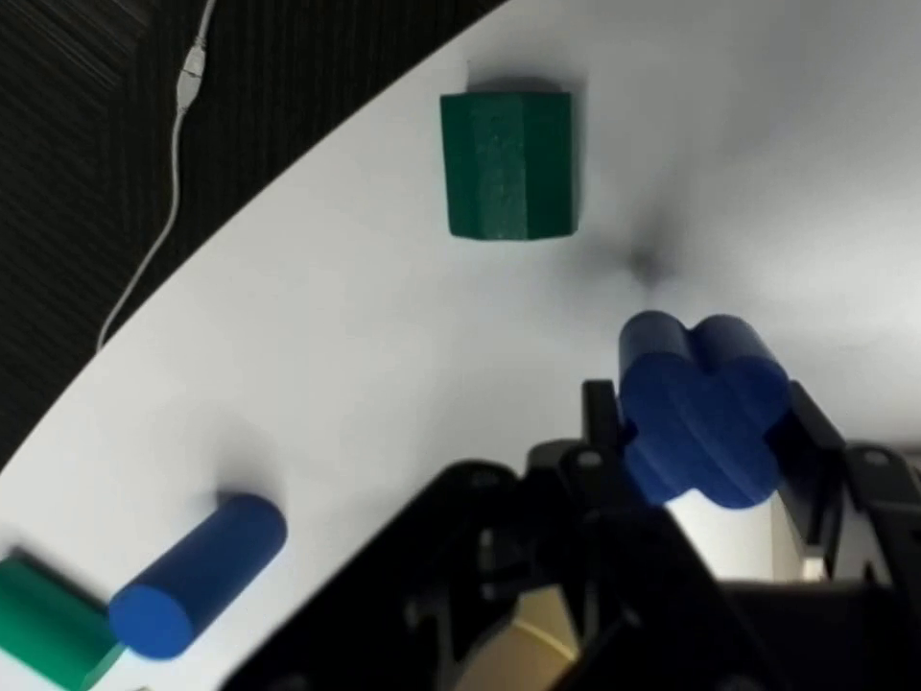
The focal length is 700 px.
Hey, how wide's the blue cylinder located at column 199, row 575? [inches]
About 1.1 in, judging by the image.
Planning a pinch grasp: is the green block located at column 507, row 167 narrower than the 2.3 in finger gap? (yes/no)
Yes
Which is the more distant of the green cylinder located at column 37, row 624 and the green block located at column 507, row 167?
The green cylinder sits farther back.
From where the camera stands, is the dark blue clover-shaped block located at column 699, row 427 or the blue cylinder located at column 199, row 575 closer?
the dark blue clover-shaped block
